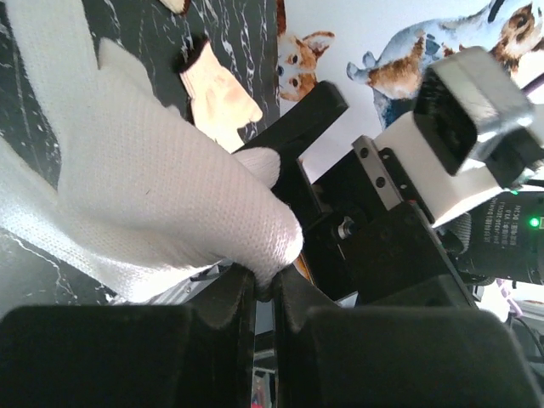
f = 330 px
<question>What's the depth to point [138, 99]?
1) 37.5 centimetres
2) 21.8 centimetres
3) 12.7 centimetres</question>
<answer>3)</answer>
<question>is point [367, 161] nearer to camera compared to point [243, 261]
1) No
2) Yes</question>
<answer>1)</answer>
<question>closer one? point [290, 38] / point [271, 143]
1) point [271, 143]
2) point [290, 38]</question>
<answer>1)</answer>
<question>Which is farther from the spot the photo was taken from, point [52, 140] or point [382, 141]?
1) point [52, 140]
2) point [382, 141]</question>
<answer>1)</answer>
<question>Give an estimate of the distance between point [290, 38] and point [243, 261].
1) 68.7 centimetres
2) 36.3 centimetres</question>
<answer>1)</answer>
